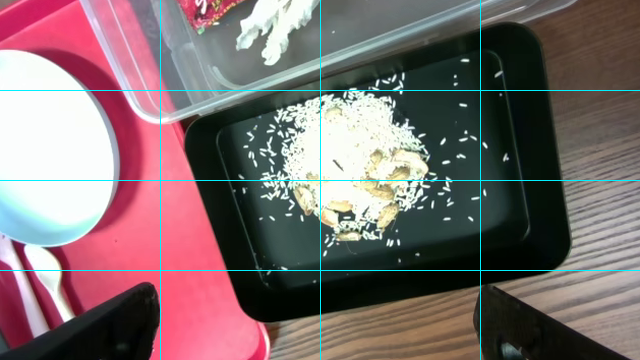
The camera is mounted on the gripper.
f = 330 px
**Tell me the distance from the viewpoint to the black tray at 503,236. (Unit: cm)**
28.3 cm or so.

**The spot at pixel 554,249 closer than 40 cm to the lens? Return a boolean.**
true

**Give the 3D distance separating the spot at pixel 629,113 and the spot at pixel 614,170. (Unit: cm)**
About 4.5 cm, straight-line.

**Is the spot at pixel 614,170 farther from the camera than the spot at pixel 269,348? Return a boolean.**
false

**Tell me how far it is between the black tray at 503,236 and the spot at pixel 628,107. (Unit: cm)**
Estimated: 13.4 cm.

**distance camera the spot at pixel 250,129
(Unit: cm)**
Its depth is about 29.2 cm.

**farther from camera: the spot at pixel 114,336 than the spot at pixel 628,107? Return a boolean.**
false

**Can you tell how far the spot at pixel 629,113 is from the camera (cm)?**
About 25.4 cm from the camera.

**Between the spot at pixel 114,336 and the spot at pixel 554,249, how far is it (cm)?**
Straight line: 29.2 cm.

